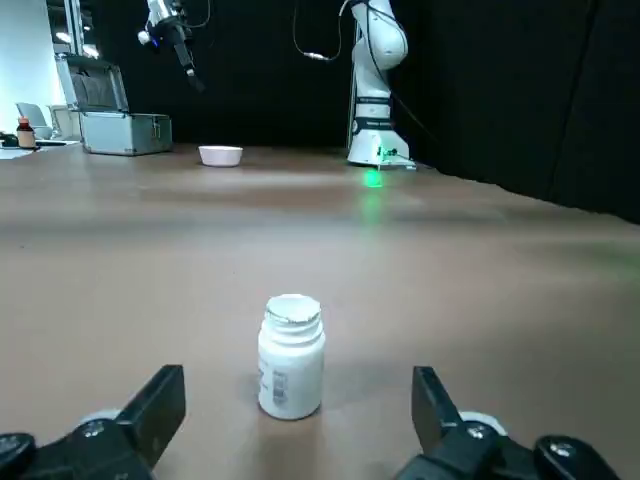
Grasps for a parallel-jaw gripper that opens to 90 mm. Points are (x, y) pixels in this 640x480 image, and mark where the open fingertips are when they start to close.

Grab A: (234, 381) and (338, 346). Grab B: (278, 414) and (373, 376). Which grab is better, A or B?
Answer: A

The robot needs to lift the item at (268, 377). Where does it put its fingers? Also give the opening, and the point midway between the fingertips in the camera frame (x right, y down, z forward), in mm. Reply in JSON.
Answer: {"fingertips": [[235, 361], [345, 362]], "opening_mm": 55, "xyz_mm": [-15, 58, 194]}

